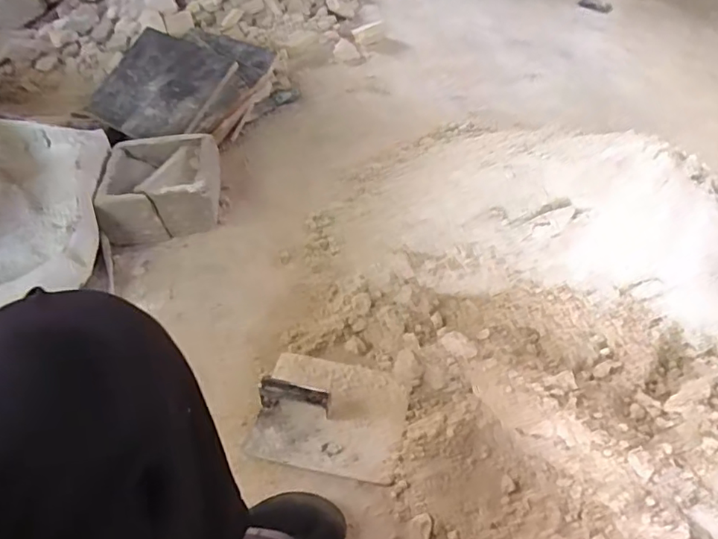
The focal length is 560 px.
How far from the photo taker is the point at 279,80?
54.35 inches

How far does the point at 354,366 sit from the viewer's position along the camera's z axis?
830 mm

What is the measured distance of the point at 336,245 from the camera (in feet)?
3.208

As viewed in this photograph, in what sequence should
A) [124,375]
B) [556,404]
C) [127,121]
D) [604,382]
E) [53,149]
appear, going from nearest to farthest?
[124,375]
[556,404]
[604,382]
[53,149]
[127,121]

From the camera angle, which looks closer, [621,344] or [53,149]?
[621,344]

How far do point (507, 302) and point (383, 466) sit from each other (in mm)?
318

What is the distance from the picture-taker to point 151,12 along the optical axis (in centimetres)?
134.7

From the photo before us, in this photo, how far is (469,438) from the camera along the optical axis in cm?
75.3

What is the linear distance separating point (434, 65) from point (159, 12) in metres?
0.681

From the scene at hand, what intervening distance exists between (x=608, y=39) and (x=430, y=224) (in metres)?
1.053

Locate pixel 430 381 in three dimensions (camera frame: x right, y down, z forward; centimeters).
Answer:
(10.4, 16.4, 81.5)

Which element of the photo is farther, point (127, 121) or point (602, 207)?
point (127, 121)

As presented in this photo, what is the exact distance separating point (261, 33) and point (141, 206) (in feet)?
2.255

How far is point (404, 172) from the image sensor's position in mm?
1100

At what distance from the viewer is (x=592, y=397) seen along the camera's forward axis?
733 millimetres

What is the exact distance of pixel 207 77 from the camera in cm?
112.7

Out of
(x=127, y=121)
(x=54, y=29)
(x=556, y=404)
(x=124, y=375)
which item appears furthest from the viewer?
(x=54, y=29)

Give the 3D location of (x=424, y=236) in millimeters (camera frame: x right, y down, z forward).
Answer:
(107, -53, 908)

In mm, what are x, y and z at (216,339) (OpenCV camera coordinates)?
(-227, 112, 893)

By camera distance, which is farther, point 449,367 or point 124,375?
point 449,367

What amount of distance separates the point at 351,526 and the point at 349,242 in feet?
1.502

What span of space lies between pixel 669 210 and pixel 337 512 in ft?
1.988

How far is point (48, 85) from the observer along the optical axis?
4.257ft
